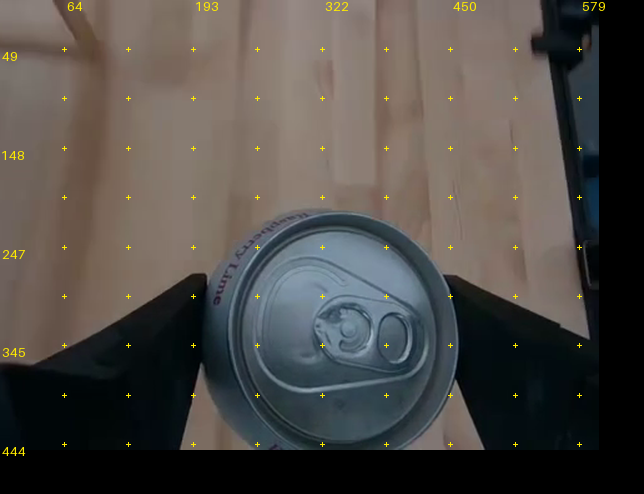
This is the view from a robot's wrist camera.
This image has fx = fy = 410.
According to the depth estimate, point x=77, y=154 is 35 cm from the camera.
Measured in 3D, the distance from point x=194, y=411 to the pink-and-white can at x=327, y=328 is 27 cm.
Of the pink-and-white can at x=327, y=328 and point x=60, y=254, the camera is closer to the pink-and-white can at x=327, y=328.
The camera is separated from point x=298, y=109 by 39 cm.
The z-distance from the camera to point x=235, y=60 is 39 cm.
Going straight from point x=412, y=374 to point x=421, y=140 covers 34 cm.
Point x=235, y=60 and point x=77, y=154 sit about 17 cm from each other.
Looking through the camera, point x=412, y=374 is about 9 cm away.
